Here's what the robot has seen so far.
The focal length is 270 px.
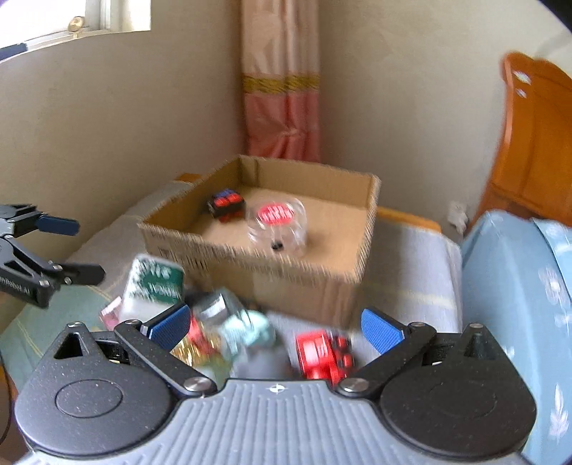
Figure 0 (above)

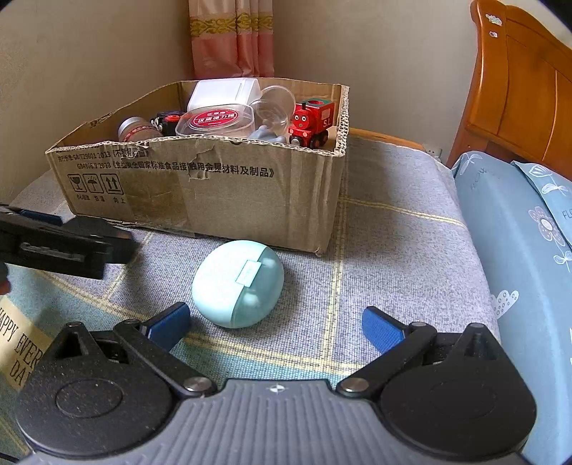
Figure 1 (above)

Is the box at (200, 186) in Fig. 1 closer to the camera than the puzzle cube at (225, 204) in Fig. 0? Yes
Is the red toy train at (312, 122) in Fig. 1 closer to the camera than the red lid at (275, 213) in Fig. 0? Yes
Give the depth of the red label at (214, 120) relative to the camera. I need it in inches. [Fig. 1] 8.6 inches
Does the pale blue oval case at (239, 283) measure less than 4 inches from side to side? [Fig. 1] Yes
